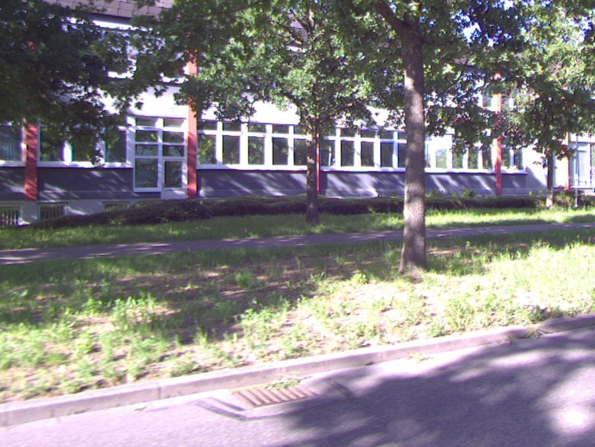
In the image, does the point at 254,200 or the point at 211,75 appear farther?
the point at 254,200

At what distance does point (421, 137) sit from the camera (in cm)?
943

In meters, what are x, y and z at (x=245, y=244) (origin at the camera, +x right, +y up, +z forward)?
(-0.97, -0.38, 12.00)

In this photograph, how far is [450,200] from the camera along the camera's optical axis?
26.4 m

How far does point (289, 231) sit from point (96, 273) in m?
7.55

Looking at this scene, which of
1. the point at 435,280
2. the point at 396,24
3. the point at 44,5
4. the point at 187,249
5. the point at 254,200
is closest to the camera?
the point at 435,280

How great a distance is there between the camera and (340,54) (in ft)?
62.1

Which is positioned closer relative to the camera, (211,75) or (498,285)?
(498,285)

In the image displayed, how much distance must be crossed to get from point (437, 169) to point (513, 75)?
829 inches

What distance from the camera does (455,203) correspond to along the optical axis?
2573cm

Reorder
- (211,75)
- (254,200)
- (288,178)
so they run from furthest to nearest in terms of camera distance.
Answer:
(288,178), (254,200), (211,75)

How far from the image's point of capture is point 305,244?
12.5m

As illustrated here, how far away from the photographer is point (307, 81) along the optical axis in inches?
761

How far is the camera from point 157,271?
945 centimetres

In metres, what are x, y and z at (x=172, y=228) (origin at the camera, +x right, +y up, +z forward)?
(-3.04, -0.10, 15.46)

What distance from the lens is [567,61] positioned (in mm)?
22391

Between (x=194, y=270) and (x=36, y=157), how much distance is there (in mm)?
16058

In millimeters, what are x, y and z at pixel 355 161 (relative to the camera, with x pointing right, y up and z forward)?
(2855, 2872, 29907)

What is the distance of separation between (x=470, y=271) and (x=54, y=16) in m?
11.3

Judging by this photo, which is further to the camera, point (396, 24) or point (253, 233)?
point (253, 233)

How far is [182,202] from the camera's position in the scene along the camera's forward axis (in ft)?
68.8

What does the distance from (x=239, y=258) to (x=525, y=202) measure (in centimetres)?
1882

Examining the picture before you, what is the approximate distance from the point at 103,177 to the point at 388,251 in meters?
16.2
